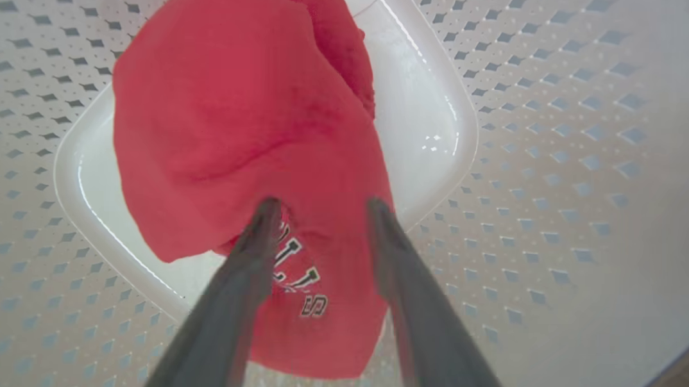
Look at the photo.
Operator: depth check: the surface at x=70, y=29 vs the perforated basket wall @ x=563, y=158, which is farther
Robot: Of the surface at x=70, y=29 and the perforated basket wall @ x=563, y=158, the one with the larger depth is the perforated basket wall @ x=563, y=158.
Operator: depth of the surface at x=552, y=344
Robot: The distance between the camera and the surface at x=552, y=344 comes out to 5.0 inches.
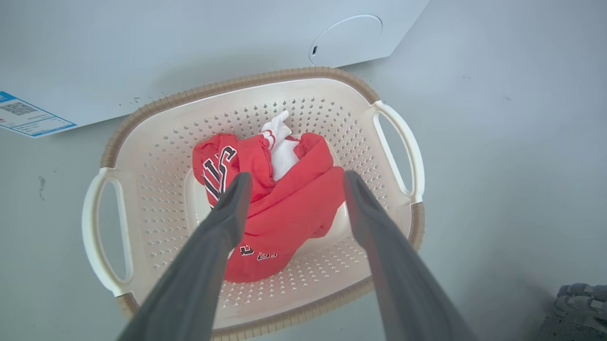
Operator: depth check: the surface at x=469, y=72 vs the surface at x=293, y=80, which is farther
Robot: Of the surface at x=469, y=72 and the surface at x=293, y=80, the one with the larger depth is the surface at x=469, y=72.
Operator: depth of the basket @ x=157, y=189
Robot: The distance between the camera and the basket @ x=157, y=189 comes out to 11.7 inches.
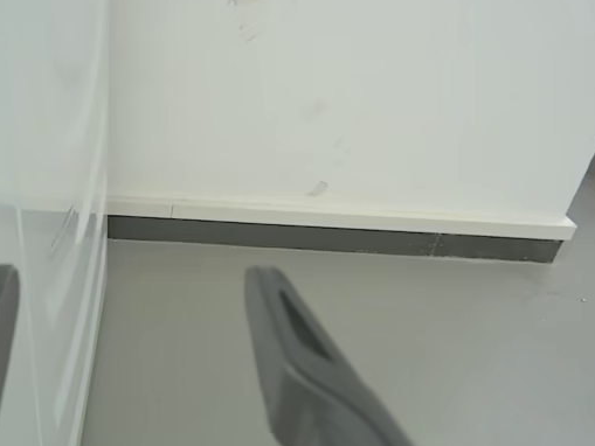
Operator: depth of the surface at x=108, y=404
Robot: The distance between the camera and the surface at x=108, y=404 comes out to 24.0 inches.
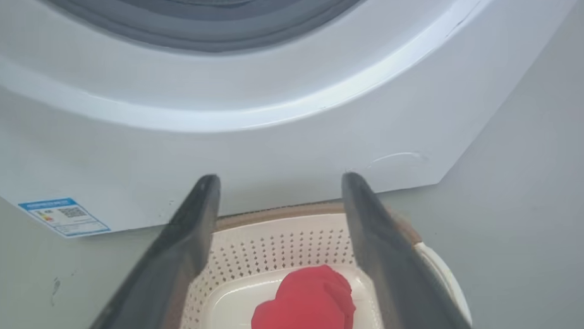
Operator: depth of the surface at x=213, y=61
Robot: The distance between the camera and the surface at x=213, y=61 comes out to 11.1 inches.
